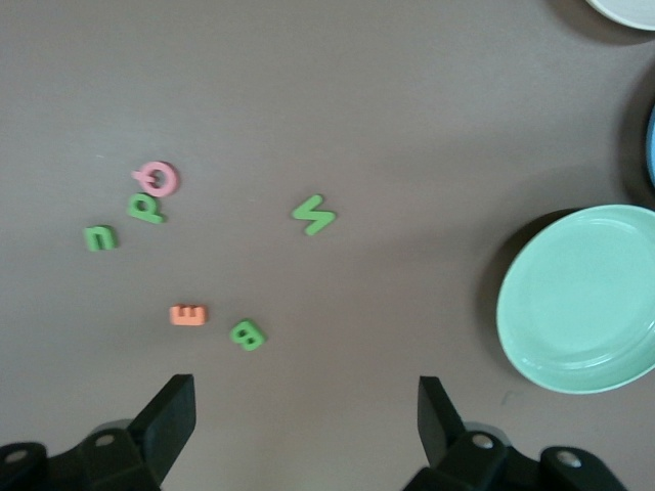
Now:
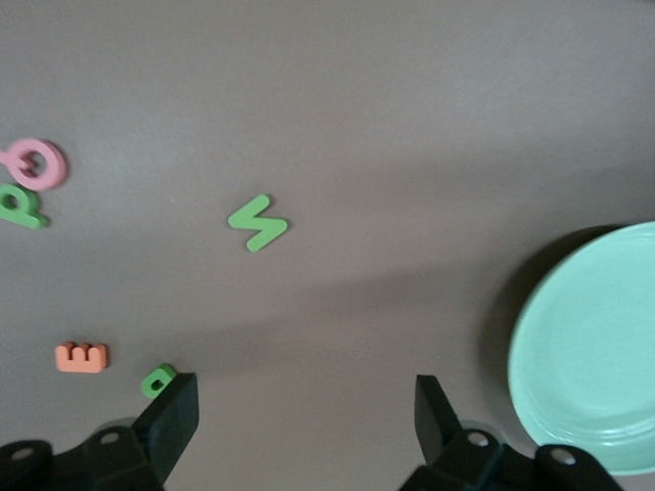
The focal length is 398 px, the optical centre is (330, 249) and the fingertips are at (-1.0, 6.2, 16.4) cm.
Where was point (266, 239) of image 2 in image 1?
[319, 226]
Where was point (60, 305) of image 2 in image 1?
[173, 277]
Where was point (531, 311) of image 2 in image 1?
[515, 273]
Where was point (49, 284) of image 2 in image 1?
[166, 263]
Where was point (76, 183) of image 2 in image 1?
[184, 191]
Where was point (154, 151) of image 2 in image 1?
[238, 165]
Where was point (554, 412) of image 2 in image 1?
[533, 350]
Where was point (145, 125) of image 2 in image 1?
[231, 146]
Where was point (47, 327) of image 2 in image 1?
[164, 293]
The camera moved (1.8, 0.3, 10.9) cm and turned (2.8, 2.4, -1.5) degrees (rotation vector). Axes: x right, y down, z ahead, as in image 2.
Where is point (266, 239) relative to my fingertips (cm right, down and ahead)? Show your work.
In image 1: (319, 226)
Lens distortion: small
Corrected for the turn = (319, 226) rotated by (-2.8, -2.4, 1.5) degrees = (303, 245)
Shift in x = 303 - 266 = 37 px
Pixels from centre = 303 - 330 = -27 px
Depth = (focal length * move right - pixels from centre * move ahead) / shift = (398 * 1.8 - (-27) * 10.9) / 37 = (716.4 - (-294.3)) / 37 = 1010.7 / 37 = 27.3 cm
Right of the camera = (x - centre x) * depth / focal length = (266 - 330) * 27.3 / 398 = -4.4 cm
Down from the camera = (y - centre y) * depth / focal length = (239 - 249) * 27.3 / 398 = -0.7 cm
From the fingertips = (right, down, depth) - fingertips = (-4.4, -0.7, 27.3) - (-1.0, 6.2, 16.4) = (-3.4, -6.9, 10.9) cm
Would the fingertips close on that exact spot? no
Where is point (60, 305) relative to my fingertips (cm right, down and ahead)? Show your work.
In image 1: (173, 277)
Lens distortion: small
Corrected for the turn = (173, 277) rotated by (-2.8, -2.4, 1.5) degrees = (152, 293)
Shift in x = 152 - 60 = 92 px
Pixels from centre = 152 - 330 = -178 px
Depth = (focal length * move right - pixels from centre * move ahead) / shift = (398 * 1.8 - (-178) * 10.9) / 92 = (716.4 - (-1940.2)) / 92 = 2656.6 / 92 = 28.9 cm
Right of the camera ≈ -19.8 cm
Down from the camera ≈ 4.1 cm
From the fingertips = (right, down, depth) - fingertips = (-19.8, 4.1, 28.9) - (-1.0, 6.2, 16.4) = (-18.8, -2.1, 12.5) cm
Would the fingertips close on that exact spot? no
